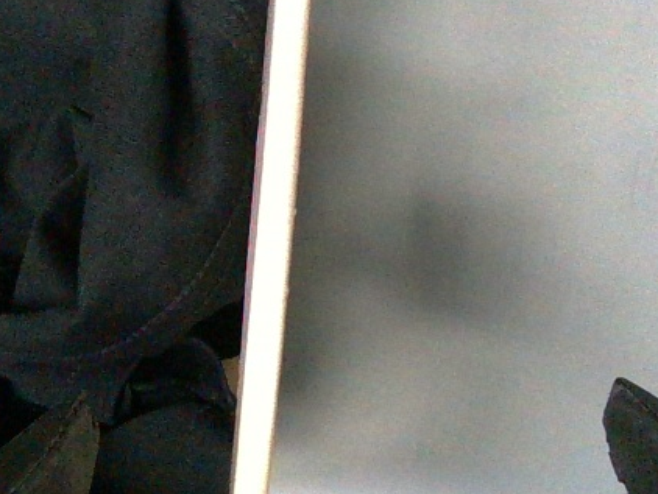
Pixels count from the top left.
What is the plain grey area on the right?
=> a flat, smooth surface
Can you tell me whether the surface at x=24, y=295 or the surface at x=147, y=315 is closer to the camera? Answer in a sentence.
=> The surface at x=147, y=315 is the nearer one.
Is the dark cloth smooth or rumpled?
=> rumpled
Okay, the surface at x=136, y=222 versus the surface at x=370, y=307: which one's closer to the camera? Answer in a sentence.
=> The surface at x=136, y=222 is closer to the camera.
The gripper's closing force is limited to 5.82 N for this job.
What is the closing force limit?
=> The closing force limit is 5.82 N.
Where along the depth axis is the surface at x=228, y=105, counting from the camera (centimeters)? Answer in a sentence.
=> I'd estimate 13.8cm.
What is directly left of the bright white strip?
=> dark fabric
For this image, determine the depth of the black garment seen at x=16, y=192. I need it in centimeters. Answer in a sentence.
=> The black garment seen at x=16, y=192 sits about 22.3cm away.
